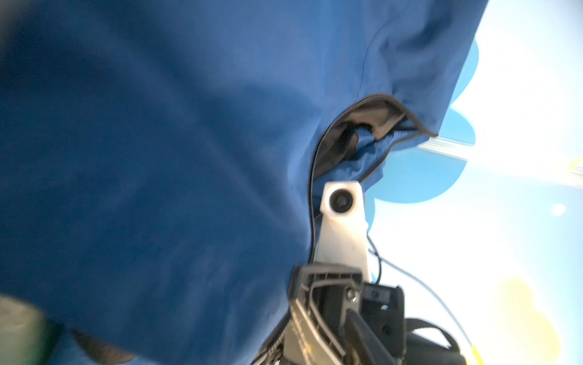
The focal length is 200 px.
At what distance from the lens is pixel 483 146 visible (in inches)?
25.62

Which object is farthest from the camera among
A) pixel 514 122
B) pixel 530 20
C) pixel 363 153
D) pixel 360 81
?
pixel 514 122

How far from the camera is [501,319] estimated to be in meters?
0.569

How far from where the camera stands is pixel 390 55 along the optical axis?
0.656ft

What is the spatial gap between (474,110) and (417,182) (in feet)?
0.798

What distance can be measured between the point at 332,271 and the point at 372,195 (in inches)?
27.63

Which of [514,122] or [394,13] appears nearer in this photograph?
[394,13]

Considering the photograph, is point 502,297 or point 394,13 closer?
point 394,13

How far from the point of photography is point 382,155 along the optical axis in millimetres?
333

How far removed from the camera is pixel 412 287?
2.165ft

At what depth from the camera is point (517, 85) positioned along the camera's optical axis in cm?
46.8

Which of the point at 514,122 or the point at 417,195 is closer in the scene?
the point at 514,122

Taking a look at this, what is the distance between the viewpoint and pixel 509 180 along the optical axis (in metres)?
0.628

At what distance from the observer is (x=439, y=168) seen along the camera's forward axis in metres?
0.704

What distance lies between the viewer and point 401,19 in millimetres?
174

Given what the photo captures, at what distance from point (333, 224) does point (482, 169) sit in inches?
30.11

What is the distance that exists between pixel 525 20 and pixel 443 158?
388 mm

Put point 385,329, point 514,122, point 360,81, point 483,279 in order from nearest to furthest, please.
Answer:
1. point 385,329
2. point 360,81
3. point 514,122
4. point 483,279

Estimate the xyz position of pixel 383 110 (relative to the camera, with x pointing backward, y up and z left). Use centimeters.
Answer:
(-27.1, 10.5, -12.8)

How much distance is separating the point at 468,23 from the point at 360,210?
0.164 m

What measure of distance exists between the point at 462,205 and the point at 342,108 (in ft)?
2.259

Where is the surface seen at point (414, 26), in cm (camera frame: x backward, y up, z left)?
(-17.7, 13.7, -11.0)

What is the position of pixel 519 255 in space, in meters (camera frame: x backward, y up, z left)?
(-0.583, -0.159, -0.665)
